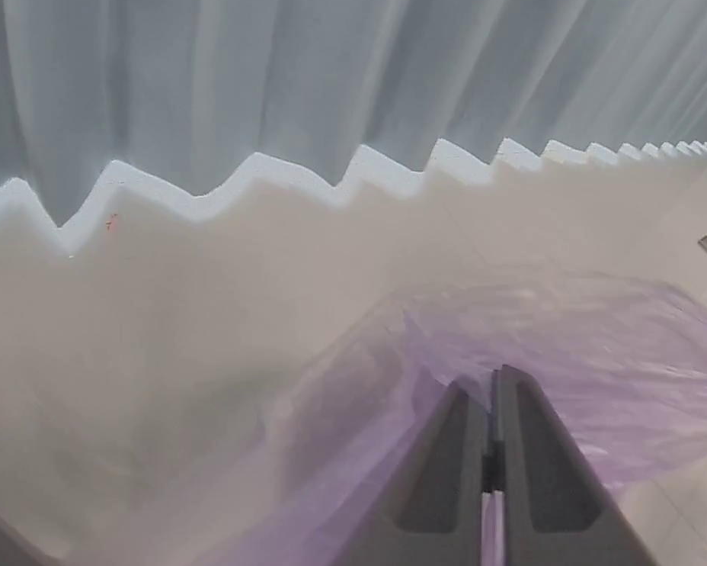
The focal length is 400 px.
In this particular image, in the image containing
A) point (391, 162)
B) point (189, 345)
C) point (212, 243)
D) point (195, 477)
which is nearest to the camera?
point (195, 477)

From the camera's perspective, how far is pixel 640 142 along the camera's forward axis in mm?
1096

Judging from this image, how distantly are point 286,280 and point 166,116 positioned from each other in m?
0.264

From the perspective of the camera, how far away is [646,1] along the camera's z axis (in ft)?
1.784

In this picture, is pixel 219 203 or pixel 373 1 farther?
pixel 219 203

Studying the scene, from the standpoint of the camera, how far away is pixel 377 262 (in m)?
0.616

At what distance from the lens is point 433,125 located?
2.113 ft

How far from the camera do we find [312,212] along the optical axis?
643mm

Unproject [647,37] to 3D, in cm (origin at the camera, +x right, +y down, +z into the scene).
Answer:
(69.0, -57.3, 64.4)

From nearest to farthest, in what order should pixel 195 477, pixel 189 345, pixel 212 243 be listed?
pixel 195 477
pixel 189 345
pixel 212 243

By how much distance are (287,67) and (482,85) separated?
1.272 feet

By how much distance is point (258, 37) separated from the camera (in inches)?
18.13

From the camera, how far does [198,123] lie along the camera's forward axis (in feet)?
1.557

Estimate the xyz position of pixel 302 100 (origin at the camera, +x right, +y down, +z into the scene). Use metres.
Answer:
(-0.086, -0.259, 0.553)

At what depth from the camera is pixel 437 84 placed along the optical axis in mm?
581

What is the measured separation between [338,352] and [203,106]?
0.336 m

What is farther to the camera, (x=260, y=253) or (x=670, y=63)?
(x=670, y=63)

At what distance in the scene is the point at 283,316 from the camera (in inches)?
20.92

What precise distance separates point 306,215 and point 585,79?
69.5cm

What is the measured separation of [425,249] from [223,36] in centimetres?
42.8

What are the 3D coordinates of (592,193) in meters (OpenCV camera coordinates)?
(0.604, -0.210, 0.869)

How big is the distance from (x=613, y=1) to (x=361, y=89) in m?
0.574

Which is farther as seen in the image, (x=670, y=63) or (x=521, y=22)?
(x=670, y=63)
